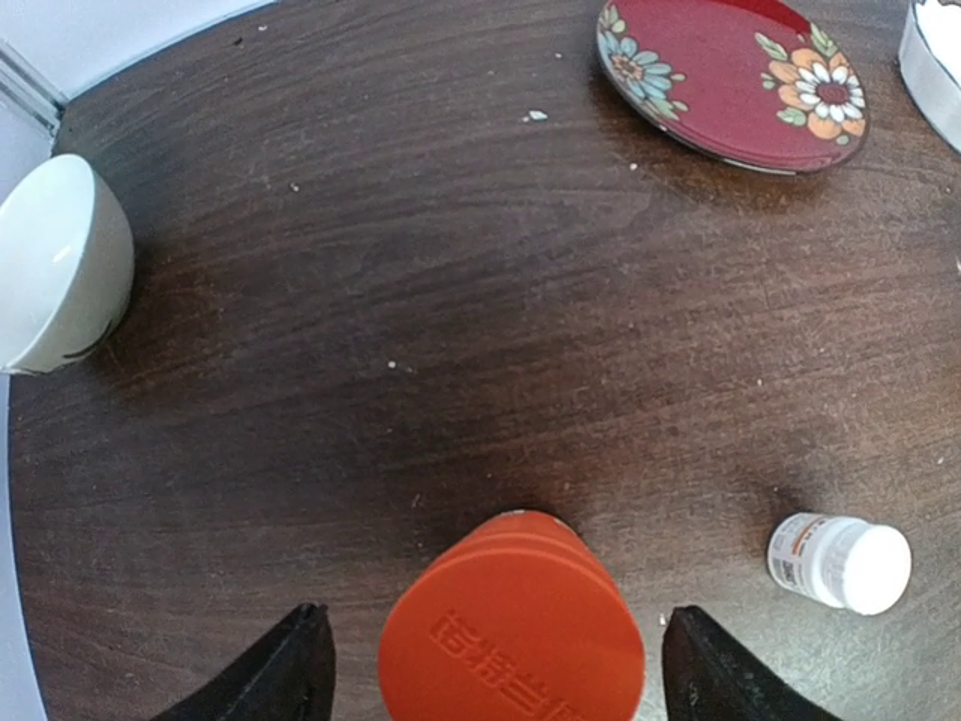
Q: Right or left: which way would the red plate seen at [742, 78] need to move to be horizontally centred in the frame?
A: left
Q: In terms of horizontal position, is the small white bottle seen at [843, 562] to the right of the gripper?
A: yes
Q: Look at the small white bottle seen at [843, 562]: is the orange bottle seen at [515, 630] to its left or its right in the photo?
A: left
Q: The orange bottle seen at [515, 630] remains still. In the picture, must the red plate seen at [742, 78] travel down or up to get to it?
A: down
Q: Please state whether the small white bottle seen at [843, 562] is down or up from the red plate seen at [742, 78] in the image frame.
A: down
